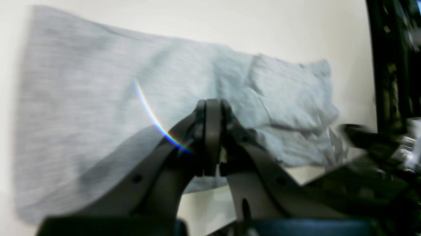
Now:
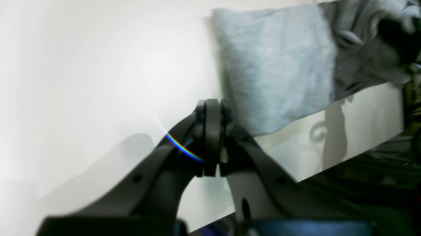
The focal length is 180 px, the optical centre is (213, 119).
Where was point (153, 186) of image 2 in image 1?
on the gripper
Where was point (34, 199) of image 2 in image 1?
out of view
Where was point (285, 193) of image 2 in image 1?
on the gripper
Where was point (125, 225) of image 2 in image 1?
on the gripper
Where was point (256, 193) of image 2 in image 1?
on the gripper
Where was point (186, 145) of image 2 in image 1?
on the gripper
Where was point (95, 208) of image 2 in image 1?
on the gripper
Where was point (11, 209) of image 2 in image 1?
out of view
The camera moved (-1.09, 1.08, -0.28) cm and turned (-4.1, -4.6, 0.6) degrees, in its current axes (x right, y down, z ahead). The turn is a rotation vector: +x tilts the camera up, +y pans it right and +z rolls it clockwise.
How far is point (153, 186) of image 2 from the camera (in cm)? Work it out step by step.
In image 1: it moves with the camera, so can't triangulate
Depth ≈ 6.2 cm
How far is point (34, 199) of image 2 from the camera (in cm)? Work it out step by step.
In image 1: out of view, so can't triangulate
Depth ≈ 15.5 cm
